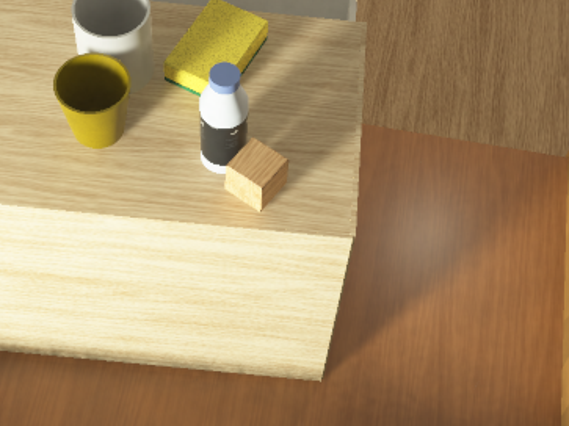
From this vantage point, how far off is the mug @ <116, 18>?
Roughly 4.0 feet
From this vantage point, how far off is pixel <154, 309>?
Roughly 4.3 feet
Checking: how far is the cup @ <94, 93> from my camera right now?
Roughly 3.9 feet
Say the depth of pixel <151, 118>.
Roughly 3.9 feet
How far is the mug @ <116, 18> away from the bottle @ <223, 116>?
Roughly 0.7 feet
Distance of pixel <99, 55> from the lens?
Roughly 3.8 feet
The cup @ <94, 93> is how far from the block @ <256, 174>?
Roughly 0.7 feet
